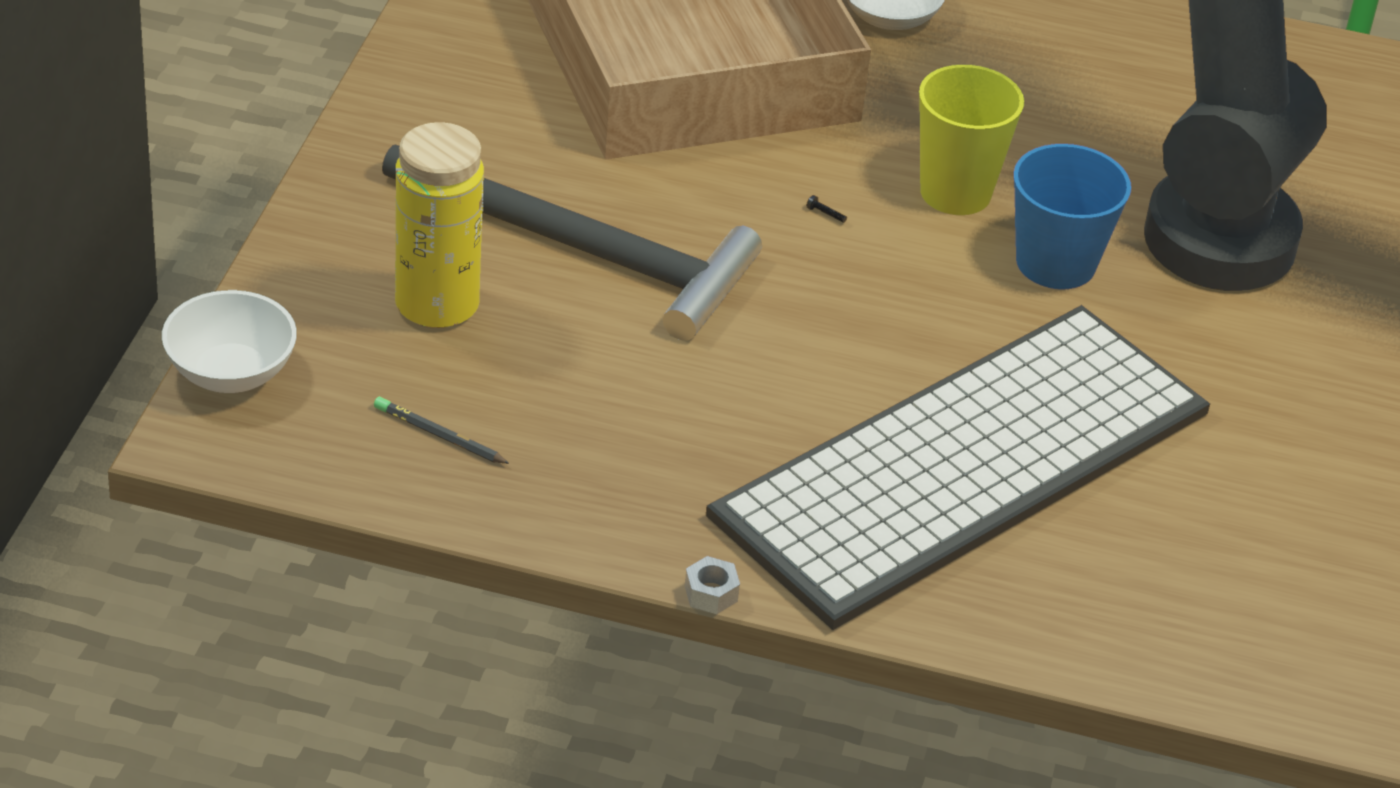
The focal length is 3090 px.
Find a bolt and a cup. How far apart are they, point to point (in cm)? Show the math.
Bolt: pixel (824, 208), depth ≈ 232.2 cm
Cup: pixel (965, 135), depth ≈ 227.6 cm
Gap across the image ≈ 11.4 cm
Depth gap = 232.2 − 227.6 = 4.6 cm
Straight-line distance = √(gap across the image² + depth gap²) = √(11.4² + 4.6²) = 12.3 cm
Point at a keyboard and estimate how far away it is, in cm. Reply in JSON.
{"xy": [955, 465], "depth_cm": 211.4}
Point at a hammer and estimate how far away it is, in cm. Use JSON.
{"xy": [628, 250], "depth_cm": 224.8}
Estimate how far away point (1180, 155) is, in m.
2.249
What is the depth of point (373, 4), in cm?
353.6
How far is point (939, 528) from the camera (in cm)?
206.6
